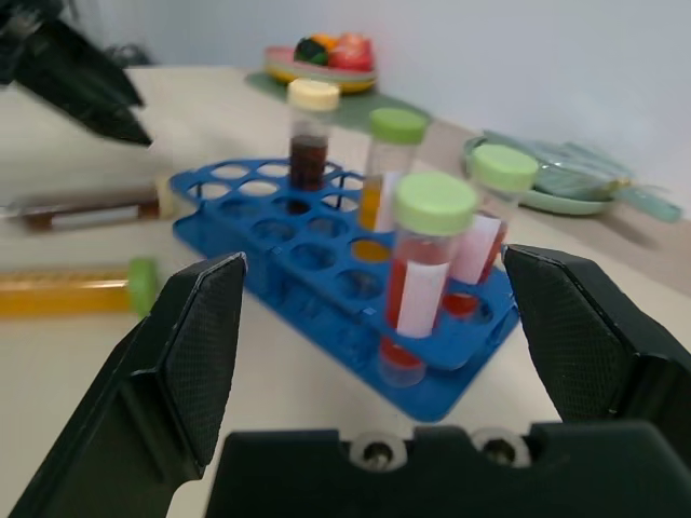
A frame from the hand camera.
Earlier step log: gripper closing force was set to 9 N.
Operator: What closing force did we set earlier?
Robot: 9 N
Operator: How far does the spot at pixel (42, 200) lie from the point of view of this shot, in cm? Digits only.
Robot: 29.9
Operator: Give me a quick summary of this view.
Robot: A wrist or gripper camera with black jaws looks at a light tabletop holding a blue rack of capped tubes, with more tubes lying to the left and dishes behind.
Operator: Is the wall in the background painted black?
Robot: No, the wall is a pale, whitish colour.
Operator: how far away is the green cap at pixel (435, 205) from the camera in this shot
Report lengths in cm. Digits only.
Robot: 16.8
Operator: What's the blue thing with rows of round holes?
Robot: A tube rack
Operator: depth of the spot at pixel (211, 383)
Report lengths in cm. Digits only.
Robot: 7.6
